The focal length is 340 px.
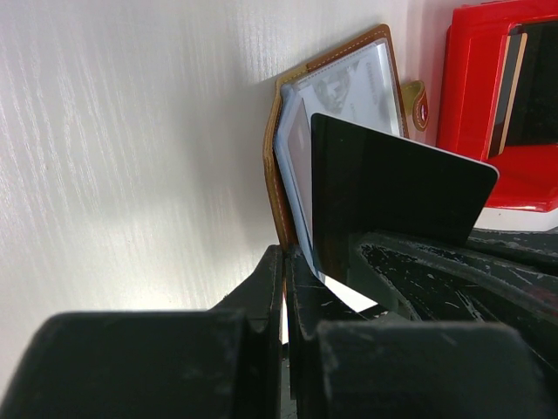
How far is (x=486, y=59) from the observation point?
19.6 centimetres

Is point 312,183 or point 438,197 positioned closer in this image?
point 438,197

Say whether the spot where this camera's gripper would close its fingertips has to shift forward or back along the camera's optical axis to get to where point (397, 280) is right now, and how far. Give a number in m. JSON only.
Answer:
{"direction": "back", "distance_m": 0.032}

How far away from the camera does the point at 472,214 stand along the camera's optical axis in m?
0.104

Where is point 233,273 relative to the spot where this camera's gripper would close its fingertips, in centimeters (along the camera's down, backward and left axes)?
(2.0, -6.2, 3.2)

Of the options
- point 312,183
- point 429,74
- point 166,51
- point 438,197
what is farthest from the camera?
point 429,74

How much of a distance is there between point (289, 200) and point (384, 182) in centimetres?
3.6

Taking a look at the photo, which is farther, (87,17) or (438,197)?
(87,17)

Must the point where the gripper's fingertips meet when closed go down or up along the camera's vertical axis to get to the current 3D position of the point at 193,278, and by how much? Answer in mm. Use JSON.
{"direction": "down", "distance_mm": 21}

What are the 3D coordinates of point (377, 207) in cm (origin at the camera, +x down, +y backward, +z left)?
(-0.1, -11.9, -3.3)

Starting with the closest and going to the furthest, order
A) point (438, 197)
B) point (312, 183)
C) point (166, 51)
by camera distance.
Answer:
point (438, 197)
point (312, 183)
point (166, 51)

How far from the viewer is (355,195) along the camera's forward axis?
12.1cm

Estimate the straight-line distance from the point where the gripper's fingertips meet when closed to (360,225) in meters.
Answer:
0.038

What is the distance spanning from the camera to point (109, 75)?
0.466 feet

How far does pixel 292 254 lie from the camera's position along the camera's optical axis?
128mm

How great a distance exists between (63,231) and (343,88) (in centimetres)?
15.8

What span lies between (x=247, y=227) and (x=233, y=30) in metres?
0.105

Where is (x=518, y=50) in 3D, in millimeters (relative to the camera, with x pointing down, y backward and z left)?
(-109, -229, -160)

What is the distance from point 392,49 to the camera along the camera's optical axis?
0.646 feet

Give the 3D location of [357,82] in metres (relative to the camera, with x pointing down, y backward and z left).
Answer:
(-0.071, -0.190, -0.042)

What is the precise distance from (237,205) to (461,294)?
0.126 m

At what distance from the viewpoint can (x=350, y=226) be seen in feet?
0.425

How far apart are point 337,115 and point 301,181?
7.5 centimetres

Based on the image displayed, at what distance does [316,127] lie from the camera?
0.117 meters

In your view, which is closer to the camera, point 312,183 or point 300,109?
point 312,183

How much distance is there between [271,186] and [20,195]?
108mm

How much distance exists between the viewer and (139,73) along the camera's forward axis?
0.147m
